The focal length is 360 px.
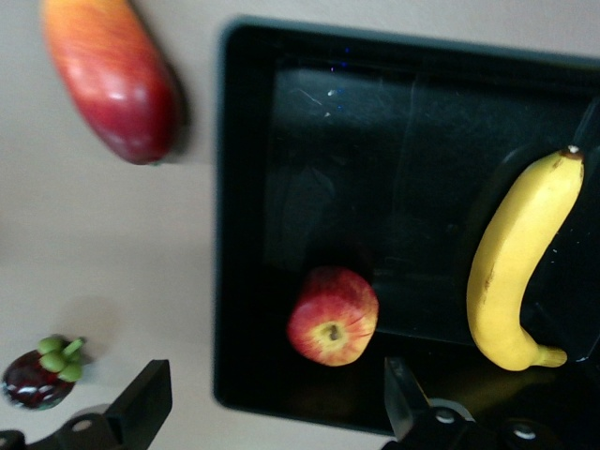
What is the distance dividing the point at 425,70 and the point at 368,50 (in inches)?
2.65

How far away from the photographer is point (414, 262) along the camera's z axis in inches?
11.86

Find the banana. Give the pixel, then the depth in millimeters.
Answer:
[517,267], 254 millimeters

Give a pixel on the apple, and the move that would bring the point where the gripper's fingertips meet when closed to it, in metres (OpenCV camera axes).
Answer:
(333, 316), offset (0.032, -0.001, 0.091)

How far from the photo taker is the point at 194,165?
288 mm

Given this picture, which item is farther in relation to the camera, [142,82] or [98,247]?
[98,247]

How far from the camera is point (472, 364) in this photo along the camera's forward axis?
0.309 meters

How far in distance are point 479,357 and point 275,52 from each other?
0.975 ft

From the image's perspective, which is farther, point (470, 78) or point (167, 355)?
point (167, 355)

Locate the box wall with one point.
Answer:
(222, 235)

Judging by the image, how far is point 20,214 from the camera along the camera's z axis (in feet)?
1.059

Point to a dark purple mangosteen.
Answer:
(42,374)

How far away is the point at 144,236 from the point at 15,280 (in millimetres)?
154

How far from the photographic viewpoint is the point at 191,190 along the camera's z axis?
29.7 cm

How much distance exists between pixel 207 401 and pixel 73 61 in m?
0.343

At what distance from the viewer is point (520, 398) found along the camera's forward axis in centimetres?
27.9

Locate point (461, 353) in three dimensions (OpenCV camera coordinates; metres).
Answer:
(0.140, 0.110, 0.318)

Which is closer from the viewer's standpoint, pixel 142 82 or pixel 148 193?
pixel 142 82

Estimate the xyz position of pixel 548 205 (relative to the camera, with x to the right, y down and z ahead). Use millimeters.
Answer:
(161, -15, 235)

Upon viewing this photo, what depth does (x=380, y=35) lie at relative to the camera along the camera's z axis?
0.503ft

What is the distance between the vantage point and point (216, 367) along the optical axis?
0.788 feet
